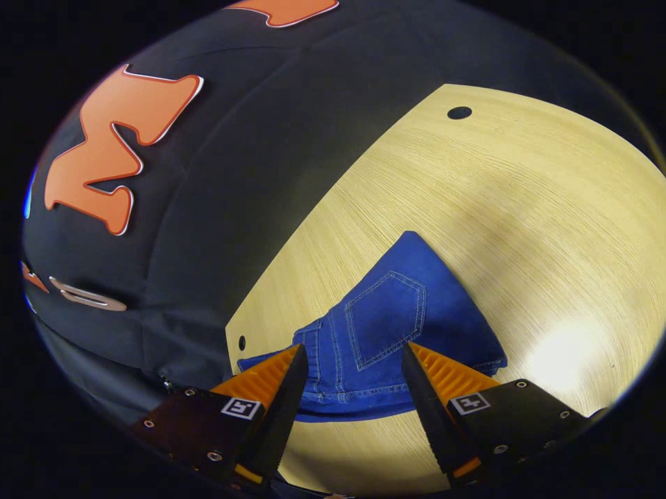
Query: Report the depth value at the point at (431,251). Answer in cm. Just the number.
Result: 24.7
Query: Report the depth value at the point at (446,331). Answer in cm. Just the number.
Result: 18.3
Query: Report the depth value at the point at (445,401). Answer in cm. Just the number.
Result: 6.7
